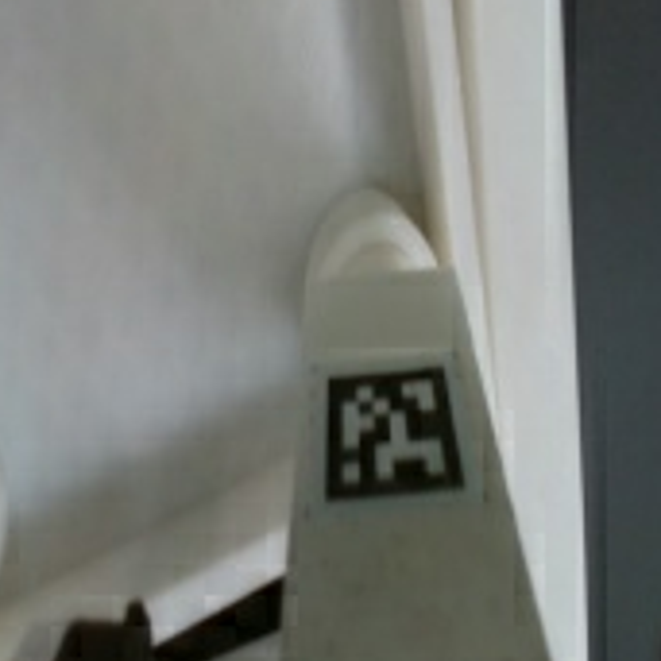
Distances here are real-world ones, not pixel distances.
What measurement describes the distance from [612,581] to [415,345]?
0.123 metres

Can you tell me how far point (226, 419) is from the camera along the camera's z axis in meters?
0.168

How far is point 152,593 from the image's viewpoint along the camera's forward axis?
5.82 inches

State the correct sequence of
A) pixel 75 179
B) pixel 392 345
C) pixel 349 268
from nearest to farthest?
pixel 392 345 → pixel 349 268 → pixel 75 179

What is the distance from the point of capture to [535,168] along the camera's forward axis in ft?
0.457

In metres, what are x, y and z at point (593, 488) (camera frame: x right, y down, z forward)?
(0.082, 0.028, 0.187)

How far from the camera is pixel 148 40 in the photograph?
154mm

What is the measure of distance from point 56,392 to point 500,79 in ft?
0.392

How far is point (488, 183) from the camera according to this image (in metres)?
0.139

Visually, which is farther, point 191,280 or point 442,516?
point 191,280

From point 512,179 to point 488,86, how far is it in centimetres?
1.3

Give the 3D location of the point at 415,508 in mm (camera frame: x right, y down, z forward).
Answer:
(12, 14, 83)

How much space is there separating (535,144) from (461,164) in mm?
17

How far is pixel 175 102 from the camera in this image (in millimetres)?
157

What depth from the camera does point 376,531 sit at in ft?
0.265

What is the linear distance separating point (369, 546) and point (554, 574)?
0.094 metres

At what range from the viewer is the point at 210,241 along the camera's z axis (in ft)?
0.531

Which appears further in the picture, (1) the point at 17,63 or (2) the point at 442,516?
(1) the point at 17,63

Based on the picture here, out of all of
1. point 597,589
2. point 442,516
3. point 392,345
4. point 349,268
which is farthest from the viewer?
point 597,589

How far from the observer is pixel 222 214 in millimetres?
161

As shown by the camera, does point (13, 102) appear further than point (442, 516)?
Yes

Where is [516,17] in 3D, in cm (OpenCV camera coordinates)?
(4.1, -3.9, 13.5)

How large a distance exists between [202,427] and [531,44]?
0.100 meters
